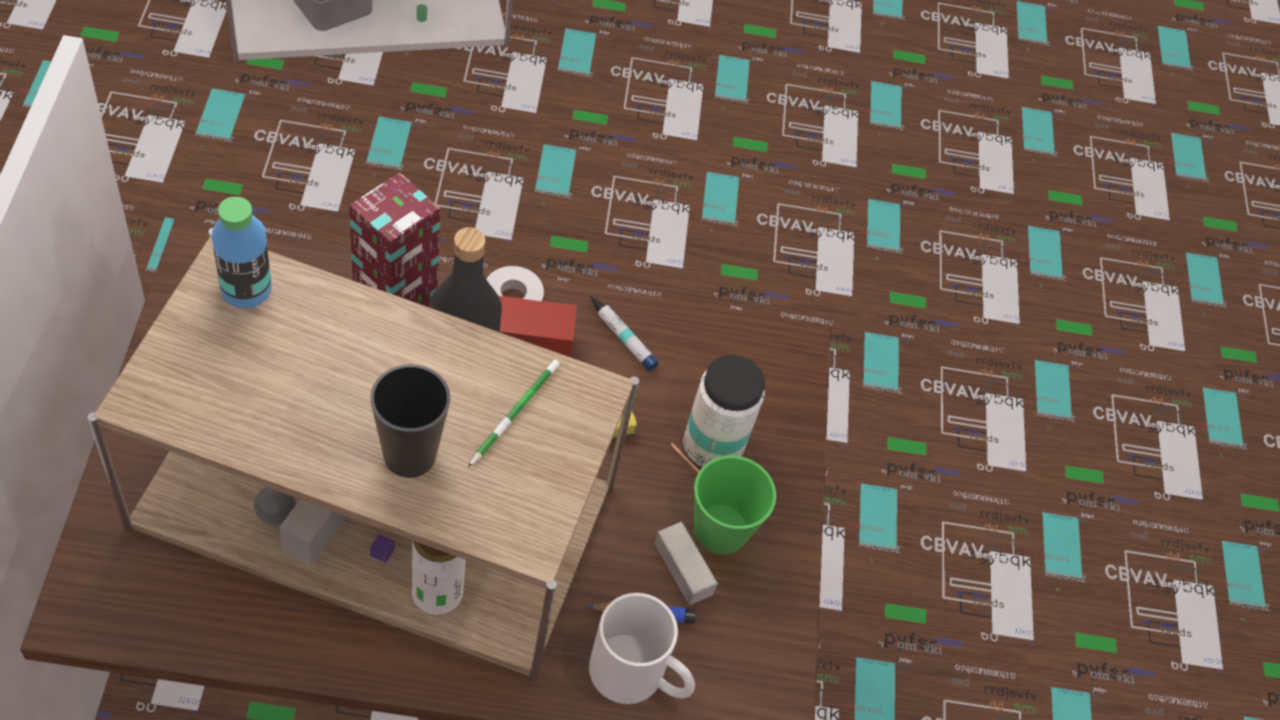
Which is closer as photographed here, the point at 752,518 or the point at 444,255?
the point at 752,518

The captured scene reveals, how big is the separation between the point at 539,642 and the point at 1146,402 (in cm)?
151.3

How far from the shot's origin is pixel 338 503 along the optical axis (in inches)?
55.15

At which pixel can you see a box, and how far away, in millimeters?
(396,240), 1606 millimeters

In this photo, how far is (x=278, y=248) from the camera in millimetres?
1827

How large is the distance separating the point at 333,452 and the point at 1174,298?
72.65 inches

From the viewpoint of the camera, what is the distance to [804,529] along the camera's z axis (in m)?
1.710

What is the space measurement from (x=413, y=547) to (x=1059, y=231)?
1.716 metres

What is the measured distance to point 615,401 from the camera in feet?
4.925

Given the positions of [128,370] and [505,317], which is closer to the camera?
[128,370]

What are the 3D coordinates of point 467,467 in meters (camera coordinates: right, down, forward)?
(-0.163, 0.102, 1.439)

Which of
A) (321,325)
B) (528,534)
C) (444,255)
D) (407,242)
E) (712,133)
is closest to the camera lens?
(528,534)

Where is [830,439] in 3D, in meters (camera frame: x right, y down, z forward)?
(0.313, 0.131, 2.498)

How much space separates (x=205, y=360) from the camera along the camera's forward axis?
1466 millimetres

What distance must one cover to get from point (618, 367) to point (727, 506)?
0.715ft

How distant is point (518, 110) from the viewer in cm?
280.5

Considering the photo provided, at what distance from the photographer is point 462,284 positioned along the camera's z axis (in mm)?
1531

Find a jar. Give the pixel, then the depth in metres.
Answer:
(724, 409), 1.631 metres

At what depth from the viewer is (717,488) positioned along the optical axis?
168.3cm
